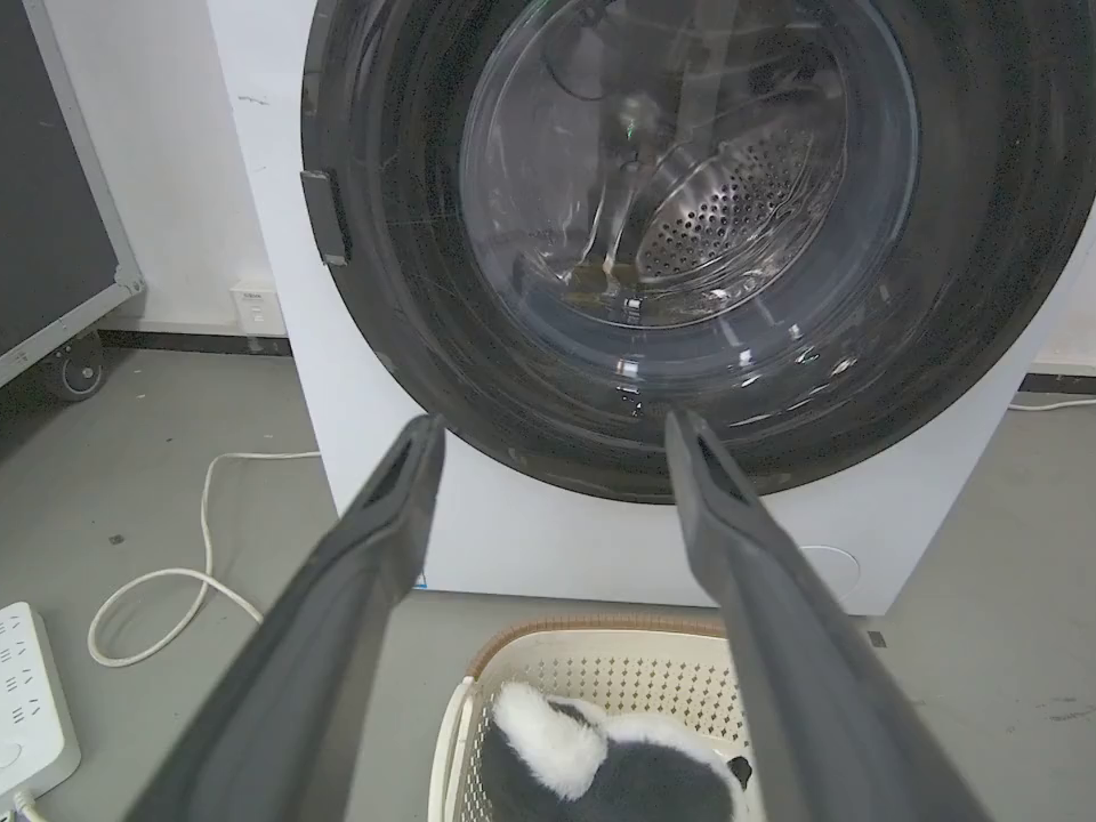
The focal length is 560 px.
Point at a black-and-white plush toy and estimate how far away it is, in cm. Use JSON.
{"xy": [581, 766], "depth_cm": 40.5}
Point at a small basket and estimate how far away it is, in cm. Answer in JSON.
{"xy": [633, 663], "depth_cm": 49.5}
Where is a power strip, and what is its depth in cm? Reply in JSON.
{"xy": [13, 751], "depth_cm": 48.6}
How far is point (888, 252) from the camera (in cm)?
39.1
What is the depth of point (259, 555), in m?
0.713
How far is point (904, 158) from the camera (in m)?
0.367
